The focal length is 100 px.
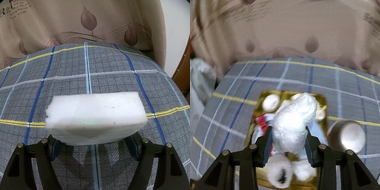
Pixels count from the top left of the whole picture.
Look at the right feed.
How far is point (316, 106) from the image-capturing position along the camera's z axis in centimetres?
10.9

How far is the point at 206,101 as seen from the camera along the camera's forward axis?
60.1 centimetres

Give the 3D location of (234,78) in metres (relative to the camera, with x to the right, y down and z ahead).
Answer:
(-0.225, -0.075, 0.378)

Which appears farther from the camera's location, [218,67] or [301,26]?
[218,67]

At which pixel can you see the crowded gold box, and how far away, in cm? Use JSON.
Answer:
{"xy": [324, 104], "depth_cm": 22.2}

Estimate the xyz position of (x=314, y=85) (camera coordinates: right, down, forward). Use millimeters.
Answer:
(102, -33, 315)

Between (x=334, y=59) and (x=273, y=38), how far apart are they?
0.921ft

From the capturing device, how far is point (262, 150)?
0.067 m

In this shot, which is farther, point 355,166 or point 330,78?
point 330,78

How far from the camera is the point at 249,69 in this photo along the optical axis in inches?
15.92

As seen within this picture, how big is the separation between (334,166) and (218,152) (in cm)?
30.2

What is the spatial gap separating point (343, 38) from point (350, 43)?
3.9cm

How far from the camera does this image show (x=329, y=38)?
29.3cm

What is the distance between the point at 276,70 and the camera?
14.81 inches

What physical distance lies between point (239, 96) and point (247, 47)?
10.38 inches

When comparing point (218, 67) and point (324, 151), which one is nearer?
point (324, 151)

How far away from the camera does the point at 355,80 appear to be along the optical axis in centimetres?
31.4

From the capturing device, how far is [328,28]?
10.33 inches
